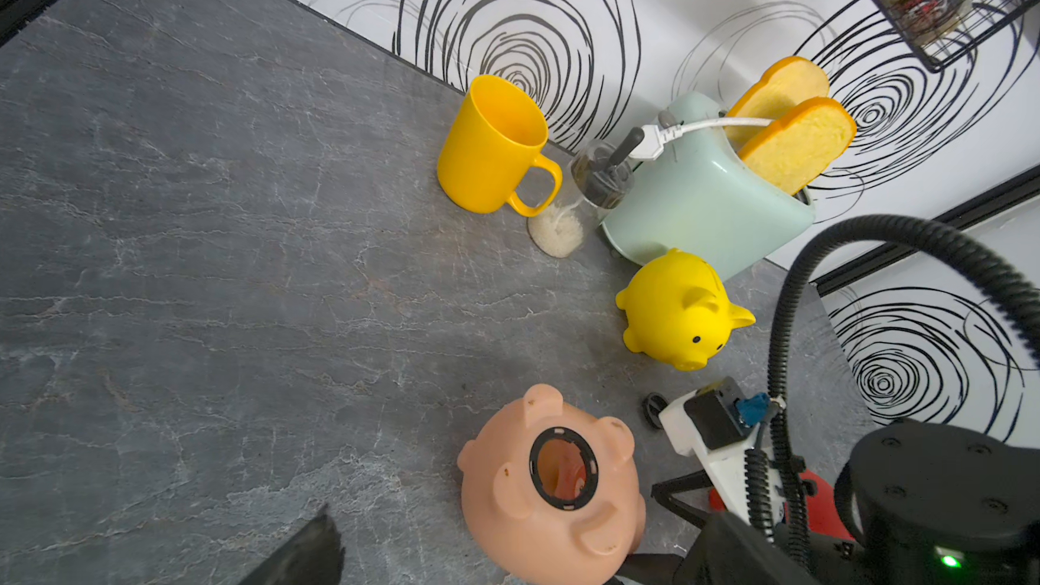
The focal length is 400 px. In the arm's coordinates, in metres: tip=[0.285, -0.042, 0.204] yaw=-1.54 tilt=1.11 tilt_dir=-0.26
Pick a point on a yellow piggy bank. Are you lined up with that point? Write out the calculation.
Yellow piggy bank: at (674, 301)
Spot straight below the gripper: (356, 554)
Offset right in the picture ≈ 0.244 m
Offset up in the picture ≈ 0.206 m
Picture right, in the arm's axes = (cos(yaw), sin(yaw)) = (cos(-1.54), sin(-1.54)) = (0.031, -1.000)
Picture up, in the arm's axes = (-sin(yaw), cos(yaw)) = (1.000, 0.031)
Move = offset right × picture right + offset up × picture up = 0.244 × (0.031, -1.000) + 0.206 × (1.000, 0.031) = (0.214, -0.238) m
Target = tip + move = (0.285, -0.042) + (0.214, -0.238) = (0.499, -0.280) m
Distance to move = √(0.214² + (-0.238)²) = 0.320 m
Lined up (within 0.02 m)? 0.320 ≥ 0.02, so no
